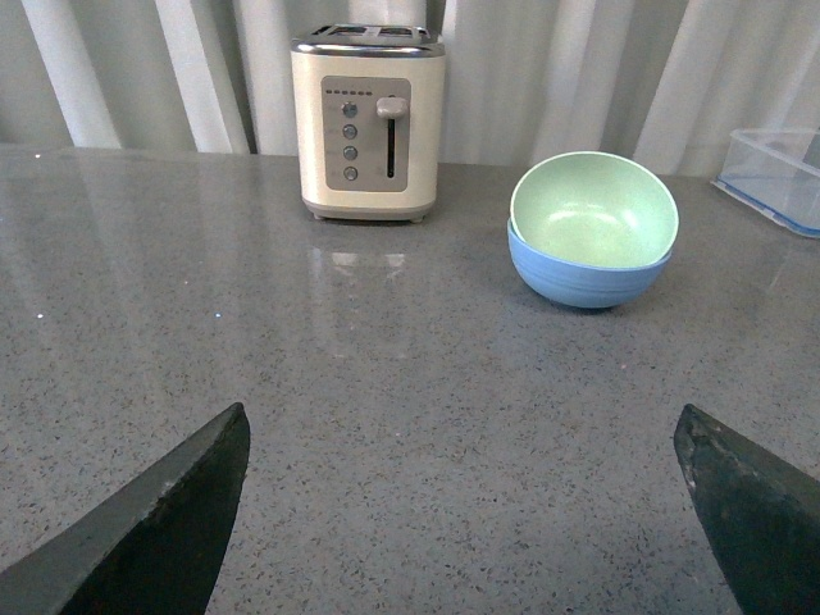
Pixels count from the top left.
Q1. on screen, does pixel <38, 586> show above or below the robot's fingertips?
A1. below

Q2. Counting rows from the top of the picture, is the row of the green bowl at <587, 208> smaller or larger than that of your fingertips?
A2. smaller

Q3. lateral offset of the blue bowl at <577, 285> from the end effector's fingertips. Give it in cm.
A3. 12.0 cm to the right

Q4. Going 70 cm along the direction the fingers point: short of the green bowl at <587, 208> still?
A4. no

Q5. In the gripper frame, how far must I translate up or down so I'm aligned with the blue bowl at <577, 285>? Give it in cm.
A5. 10.6 cm down

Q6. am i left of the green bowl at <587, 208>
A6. yes

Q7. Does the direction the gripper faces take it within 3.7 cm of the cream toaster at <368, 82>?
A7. no

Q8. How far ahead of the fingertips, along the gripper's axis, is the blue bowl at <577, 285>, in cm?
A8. 27.2 cm

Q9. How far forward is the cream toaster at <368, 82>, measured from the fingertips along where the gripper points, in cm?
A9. 44.2 cm

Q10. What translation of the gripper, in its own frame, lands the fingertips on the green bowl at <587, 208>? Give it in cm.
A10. 15.6 cm to the right, 8.1 cm down, 38.0 cm forward

